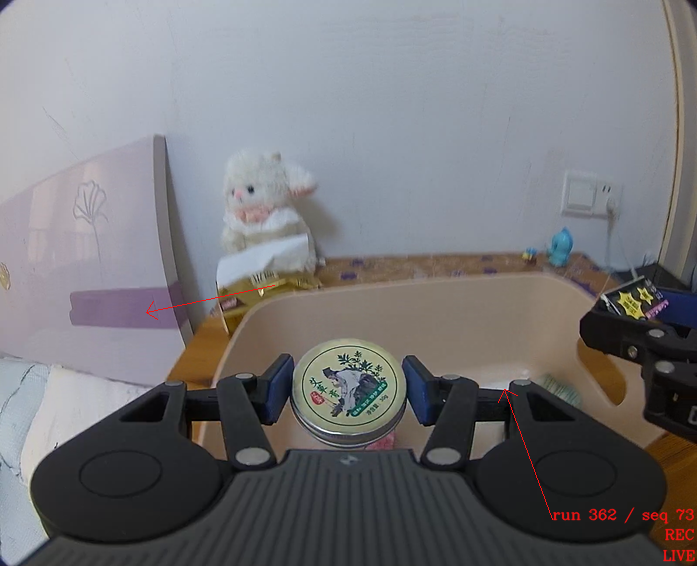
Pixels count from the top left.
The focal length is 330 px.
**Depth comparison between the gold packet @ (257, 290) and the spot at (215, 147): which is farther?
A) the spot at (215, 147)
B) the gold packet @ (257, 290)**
A) the spot at (215, 147)

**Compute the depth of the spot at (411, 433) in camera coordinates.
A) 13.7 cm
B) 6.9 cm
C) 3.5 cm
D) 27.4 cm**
D) 27.4 cm

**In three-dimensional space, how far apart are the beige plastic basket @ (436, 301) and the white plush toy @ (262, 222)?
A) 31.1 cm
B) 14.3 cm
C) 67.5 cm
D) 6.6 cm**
A) 31.1 cm

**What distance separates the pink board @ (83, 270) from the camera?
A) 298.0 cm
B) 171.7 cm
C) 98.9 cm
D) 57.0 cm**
D) 57.0 cm

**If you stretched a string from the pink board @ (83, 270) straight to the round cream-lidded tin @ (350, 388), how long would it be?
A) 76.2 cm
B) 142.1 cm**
A) 76.2 cm

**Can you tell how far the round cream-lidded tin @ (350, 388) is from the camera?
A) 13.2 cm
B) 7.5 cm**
A) 13.2 cm

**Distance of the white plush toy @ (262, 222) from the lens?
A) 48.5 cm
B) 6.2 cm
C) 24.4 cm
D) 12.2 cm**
A) 48.5 cm

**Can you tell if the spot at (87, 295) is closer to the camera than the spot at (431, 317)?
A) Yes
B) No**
B) No

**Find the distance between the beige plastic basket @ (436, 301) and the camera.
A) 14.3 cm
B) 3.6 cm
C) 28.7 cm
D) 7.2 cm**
C) 28.7 cm

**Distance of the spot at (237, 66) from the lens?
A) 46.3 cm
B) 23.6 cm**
A) 46.3 cm

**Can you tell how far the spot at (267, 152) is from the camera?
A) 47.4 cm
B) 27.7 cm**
A) 47.4 cm

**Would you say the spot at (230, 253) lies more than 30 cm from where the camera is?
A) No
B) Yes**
B) Yes

